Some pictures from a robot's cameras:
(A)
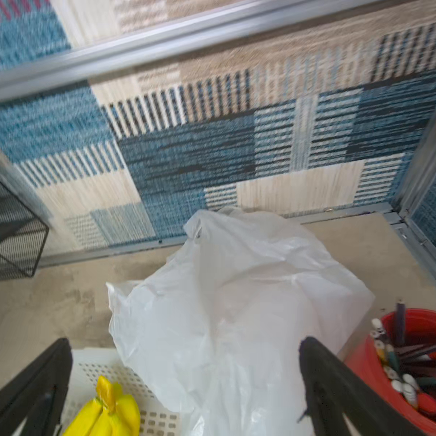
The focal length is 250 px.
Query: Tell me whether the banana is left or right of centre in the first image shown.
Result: left
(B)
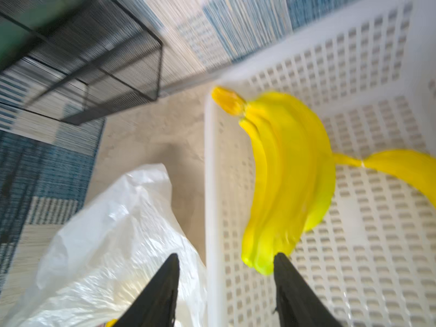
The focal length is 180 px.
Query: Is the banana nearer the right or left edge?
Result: right
